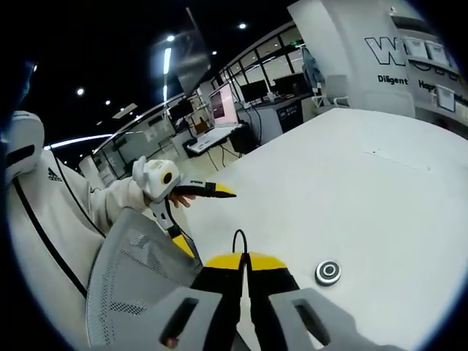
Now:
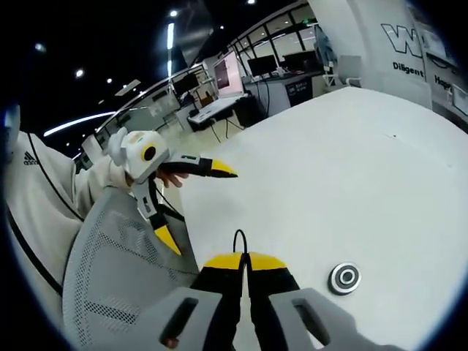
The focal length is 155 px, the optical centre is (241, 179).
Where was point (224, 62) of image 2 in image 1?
[219, 93]
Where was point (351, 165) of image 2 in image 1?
[332, 183]
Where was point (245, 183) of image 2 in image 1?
[244, 201]
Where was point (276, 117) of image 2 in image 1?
[269, 144]
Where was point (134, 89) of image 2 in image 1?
[130, 113]
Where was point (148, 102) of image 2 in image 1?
[144, 126]
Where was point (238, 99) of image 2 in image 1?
[233, 130]
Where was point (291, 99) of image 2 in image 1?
[282, 124]
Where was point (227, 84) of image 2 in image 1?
[223, 114]
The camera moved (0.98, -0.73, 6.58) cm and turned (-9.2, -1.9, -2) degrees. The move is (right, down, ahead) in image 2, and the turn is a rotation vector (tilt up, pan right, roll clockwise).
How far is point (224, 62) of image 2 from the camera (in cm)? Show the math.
Same point in image 1: (219, 93)
Lens distortion: too large to triangulate
Depth: about 63.1 cm
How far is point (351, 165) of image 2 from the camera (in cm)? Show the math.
Same point in image 1: (332, 183)
Lens distortion: too large to triangulate
Depth: about 26.8 cm
